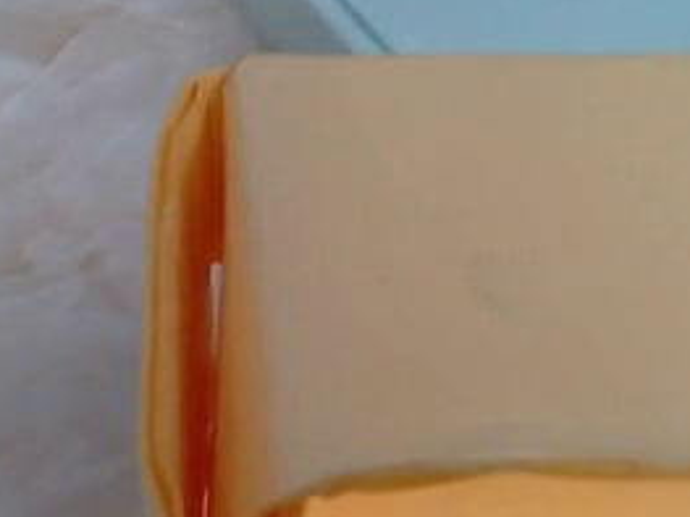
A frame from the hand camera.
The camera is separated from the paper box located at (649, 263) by 3.1 inches.
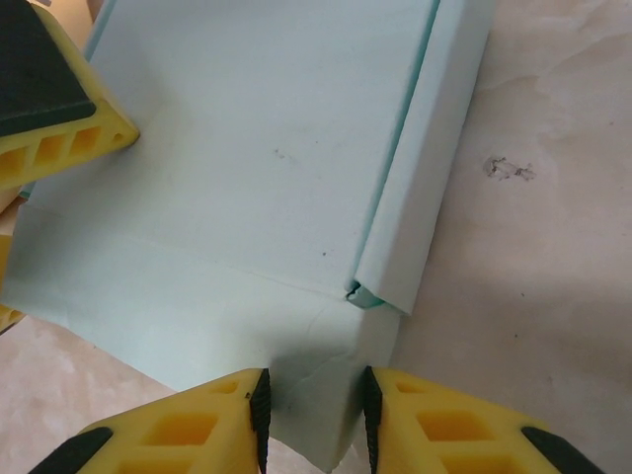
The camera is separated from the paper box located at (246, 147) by 4.3 inches.
